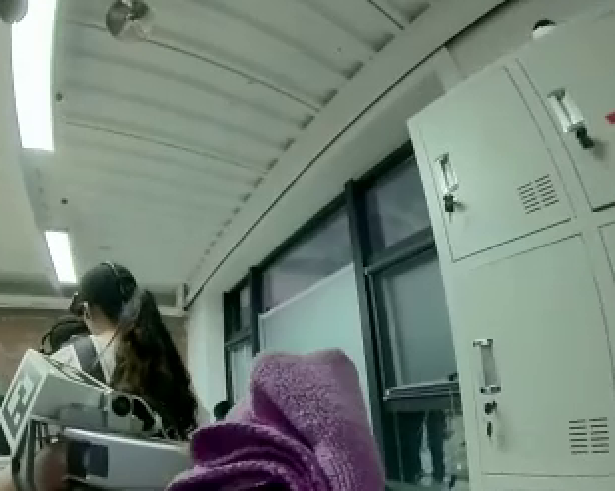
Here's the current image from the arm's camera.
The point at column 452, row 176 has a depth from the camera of 0.685 metres.
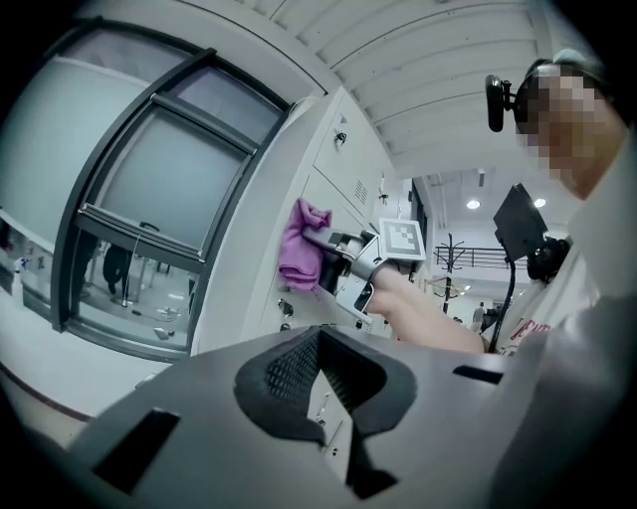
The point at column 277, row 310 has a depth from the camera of 0.276 metres.
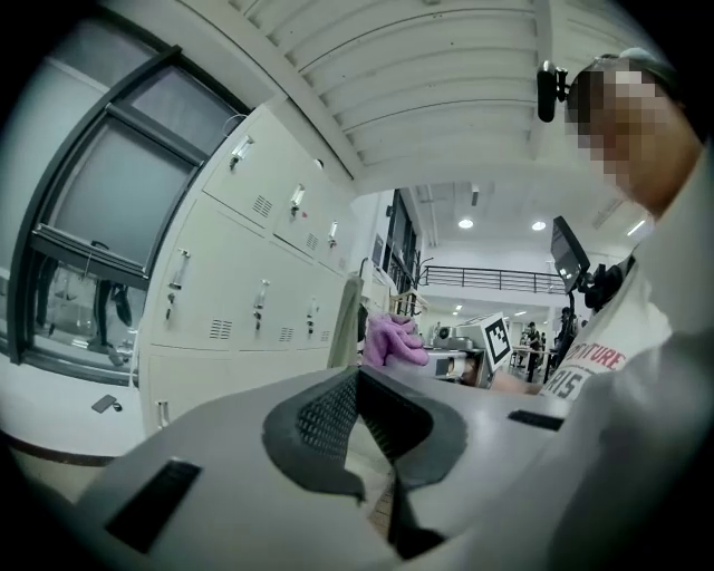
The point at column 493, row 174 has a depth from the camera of 1.150 metres.
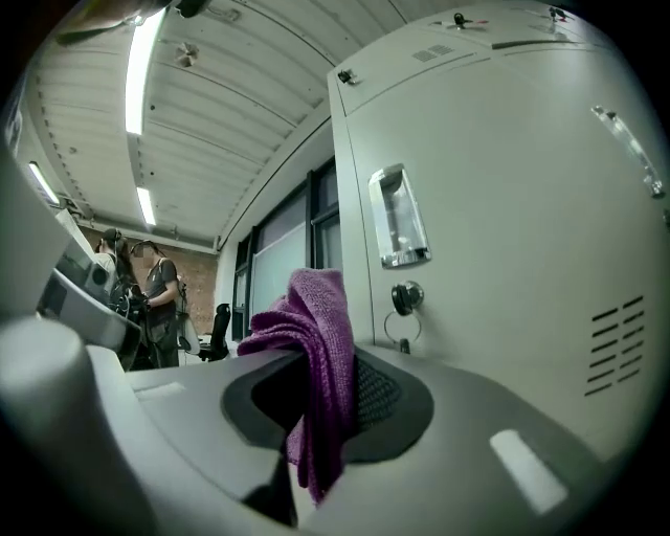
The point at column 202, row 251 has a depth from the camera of 3.518 metres.
